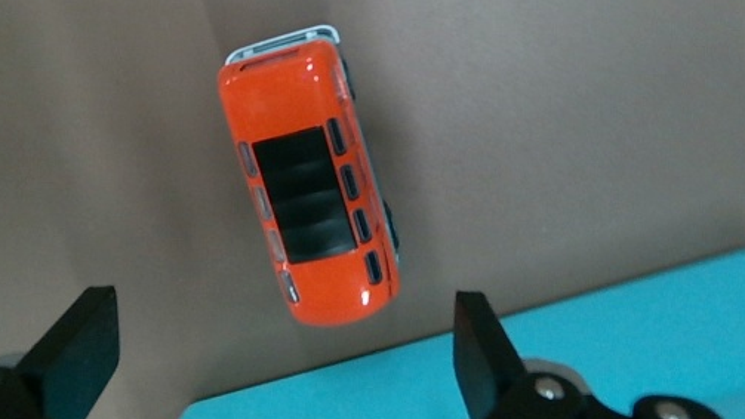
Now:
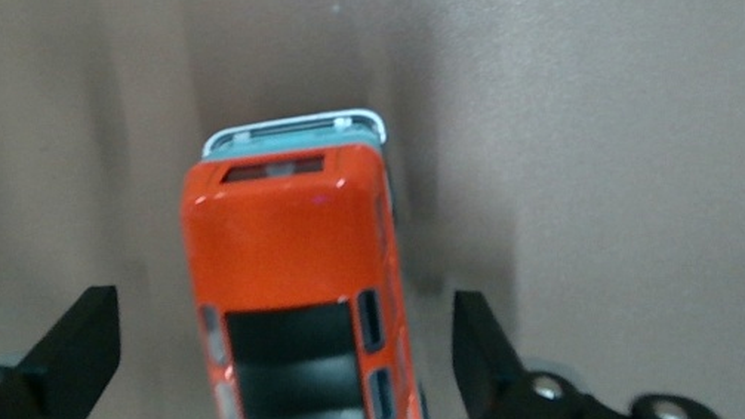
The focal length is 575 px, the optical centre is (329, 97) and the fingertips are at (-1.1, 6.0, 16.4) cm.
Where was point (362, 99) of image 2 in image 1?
[321, 20]
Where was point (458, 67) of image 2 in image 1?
out of view
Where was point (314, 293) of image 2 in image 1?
[302, 123]
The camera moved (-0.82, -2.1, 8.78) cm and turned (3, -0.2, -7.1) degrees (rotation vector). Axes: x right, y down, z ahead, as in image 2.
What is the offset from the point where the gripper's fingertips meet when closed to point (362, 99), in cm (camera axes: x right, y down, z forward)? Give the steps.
In image 1: (321, 20)
Lens distortion: small
With the camera's turn undone = (321, 20) rotated by (-3, 0.2, 7.1) degrees = (331, 50)
Parallax in y = 50 - 99 = -49 px
Pixels from centre = 50 - 97 = -47 px
Depth = (focal length * move down - pixels from centre * move ahead) / parallax = (575 * (-2.1) - (-47) * 8.78) / (-49) = (-1207.5 - (-412.66)) / (-49) = -794.84 / (-49) = 16.2 cm
Right of the camera = (x - centre x) * depth / focal length = (362 - 329) * 16.2 / 575 = 0.9 cm
Down from the camera = (y - centre y) * depth / focal length = (99 - 97) * 16.2 / 575 = 0.1 cm
Offset = (right, down, depth) - fingertips = (0.9, 0.1, 16.2) - (-1.1, 6.0, 16.4) = (2.0, -5.9, -0.2) cm
Between the fingers? no
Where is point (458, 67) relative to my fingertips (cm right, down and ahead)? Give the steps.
In image 1: out of view, so can't triangulate
Depth: about 16.1 cm
Right of the camera = (x - centre x) * depth / focal length = (458 - 329) * 16.1 / 575 = 3.6 cm
Down from the camera = (y - centre y) * depth / focal length = (67 - 97) * 16.1 / 575 = -0.8 cm
Offset = (right, down, depth) - fingertips = (3.6, -0.8, 16.1) - (-1.1, 6.0, 16.4) = (4.7, -6.8, -0.3) cm
Between the fingers? no
